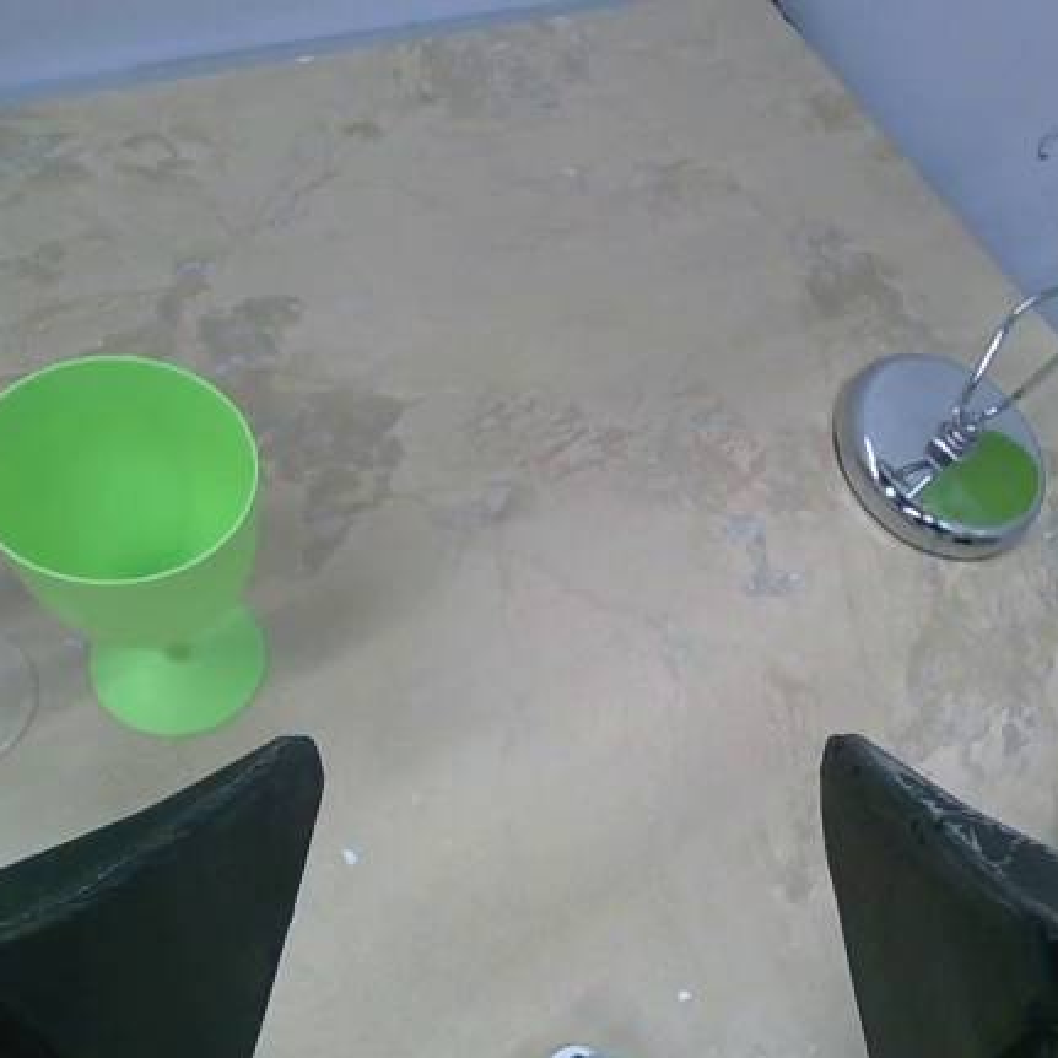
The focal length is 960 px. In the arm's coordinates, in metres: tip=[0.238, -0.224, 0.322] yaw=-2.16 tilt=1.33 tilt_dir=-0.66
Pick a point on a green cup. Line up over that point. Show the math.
Green cup: at (109, 472)
Going straight down, the gripper lands at: (405, 981)
Gap right in the image ~ -0.130 m
Gap up in the image ~ 0.153 m
Image right, in the arm's axes = (cos(yaw), sin(yaw)) = (cos(-2.16), sin(-2.16)) = (-0.556, -0.831)
Image up, in the arm's axes = (-sin(yaw), cos(yaw)) = (0.831, -0.556)
Move = gap right * image right + gap up * image up = -0.130 * (-0.556, -0.831) + 0.153 * (0.831, -0.556) = (0.199, 0.023) m
New position = tip + move = (0.238, -0.224) + (0.199, 0.023) = (0.437, -0.201) m
Length of the move = sqrt(0.199**2 + 0.023**2) = 0.200 m
Lined up before moving (within 0.02 m)? 0.200 >= 0.02, so no
